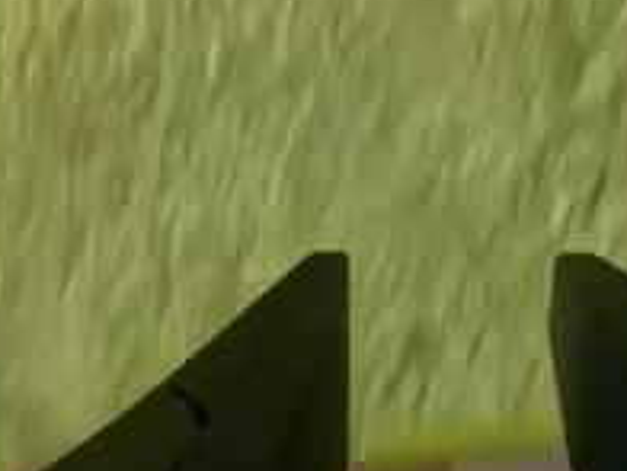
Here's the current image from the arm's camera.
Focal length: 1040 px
Operator: How far away does the spot at 513,443 sit from the point where this was shot?
Robot: Estimated at 0.131 m.
Operator: Let me check the distance from the spot at 254,174 to the spot at 503,440.
Robot: Looks like 0.045 m.
Operator: Tell me: the spot at 206,456 or the spot at 503,440, which is nearer the camera?
Robot: The spot at 206,456 is closer.
Operator: Depth-wise, which is further back, the spot at 215,1 or the spot at 574,360?
Robot: I'd go with the spot at 215,1.
Operator: Camera distance of the spot at 30,27?
Robot: Its depth is about 0.137 m.
Operator: How far does the camera sit from the spot at 254,174?
Robot: The depth is 0.132 m.
Operator: How far is the spot at 215,1 away from the spot at 206,456?
Robot: I'd say 0.076 m.
